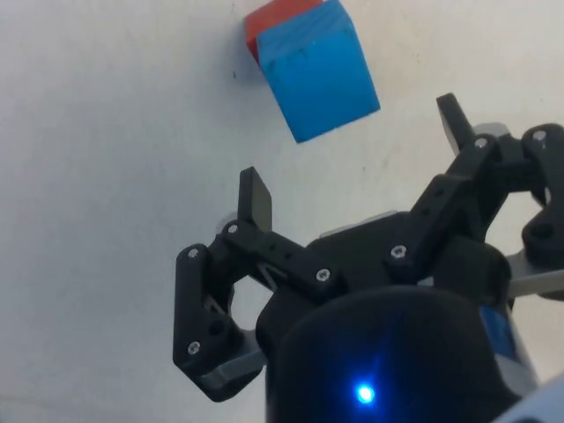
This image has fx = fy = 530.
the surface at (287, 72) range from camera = 10 in.
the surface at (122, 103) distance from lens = 15 in.
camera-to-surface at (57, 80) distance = 14 in.
